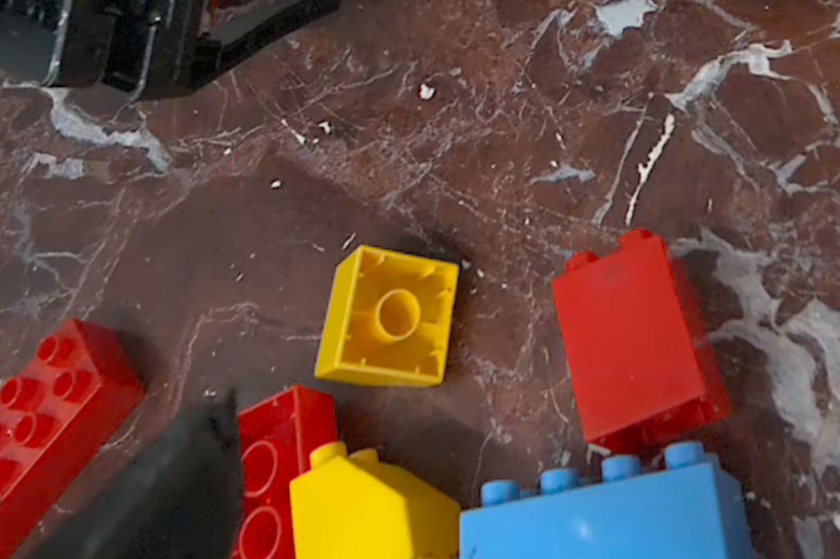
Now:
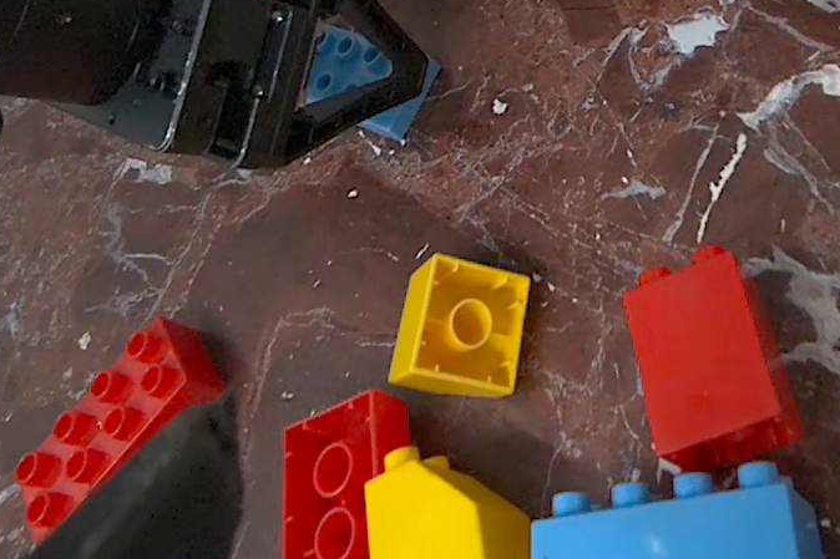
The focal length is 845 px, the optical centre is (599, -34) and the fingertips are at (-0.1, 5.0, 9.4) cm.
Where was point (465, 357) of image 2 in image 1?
[393, 349]
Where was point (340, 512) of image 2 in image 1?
[266, 511]
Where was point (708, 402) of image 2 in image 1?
[635, 385]
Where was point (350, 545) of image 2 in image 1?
[276, 544]
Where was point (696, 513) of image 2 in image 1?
[623, 495]
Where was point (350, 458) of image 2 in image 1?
[275, 456]
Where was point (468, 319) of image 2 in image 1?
[396, 310]
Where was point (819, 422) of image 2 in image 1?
[744, 398]
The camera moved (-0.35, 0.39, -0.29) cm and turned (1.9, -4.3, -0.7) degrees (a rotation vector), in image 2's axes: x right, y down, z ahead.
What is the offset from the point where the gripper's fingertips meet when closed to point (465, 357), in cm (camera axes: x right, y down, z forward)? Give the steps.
Same point in image 1: (393, 349)
Lens distortion: small
Corrected for the turn = (393, 349) rotated by (-1.9, 4.3, 0.7) degrees = (452, 375)
Parallax in y = 375 - 357 = 18 px
Pixels from centre = 375 - (-34) = 409 px
Depth = (focal length * move down - pixels from centre * move ahead) / parallax = (845 * 0.39 - 409 * (-0.29)) / 18 = (329.55 - (-118.61)) / 18 = 448.16 / 18 = 24.9 cm
Right of the camera ~ -3.9 cm
Down from the camera ~ 10.8 cm
From the fingertips = (right, down, depth) - fingertips = (-3.9, 10.8, 24.9) - (-0.1, 5.0, 9.4) = (-3.8, 5.8, 15.5) cm
Would the fingertips close on that exact spot? no
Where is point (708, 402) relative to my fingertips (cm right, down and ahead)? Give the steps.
Same point in image 1: (635, 385)
Lens distortion: small
Corrected for the turn = (635, 385) rotated by (-1.9, 4.3, 0.7) degrees = (695, 424)
Parallax in y = 424 - 402 = 22 px
Pixels from centre = 424 - (-34) = 458 px
Depth = (focal length * move down - pixels from centre * move ahead) / parallax = (845 * 0.39 - 458 * (-0.29)) / 22 = (329.55 - (-132.82)) / 22 = 462.37 / 22 = 21.0 cm
Right of the camera ~ 2.7 cm
Down from the camera ~ 10.2 cm
From the fingertips = (right, down, depth) - fingertips = (2.7, 10.2, 21.0) - (-0.1, 5.0, 9.4) = (2.8, 5.2, 11.6) cm
Would the fingertips close on that exact spot? no
